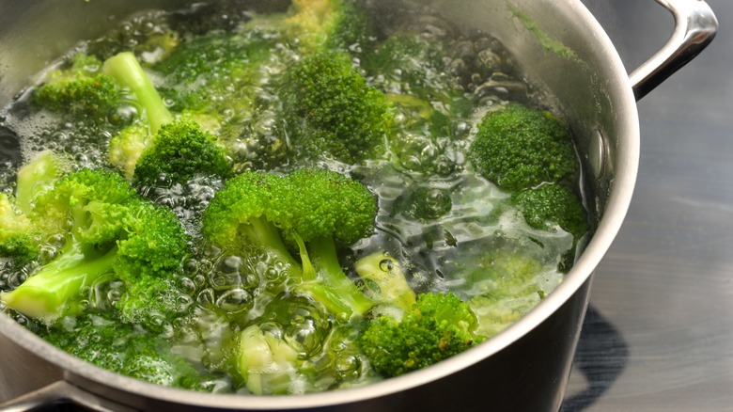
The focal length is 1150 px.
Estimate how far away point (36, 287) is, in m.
0.40
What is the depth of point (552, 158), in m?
0.45
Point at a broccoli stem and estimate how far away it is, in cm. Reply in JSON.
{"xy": [138, 87], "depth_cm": 47.7}
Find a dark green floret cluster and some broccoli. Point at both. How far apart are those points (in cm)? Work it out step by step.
Dark green floret cluster: at (420, 335), depth ≈ 38.4 cm
Broccoli: at (297, 227), depth ≈ 41.7 cm
Difference across the image ≈ 5.6 cm
Depth difference = 41.7 - 38.4 = 3.3 cm
Straight-line distance = sqrt(difference across the image^2 + depth difference^2) = sqrt(5.6^2 + 3.3^2) = 6.5 cm
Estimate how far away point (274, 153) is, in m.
0.46
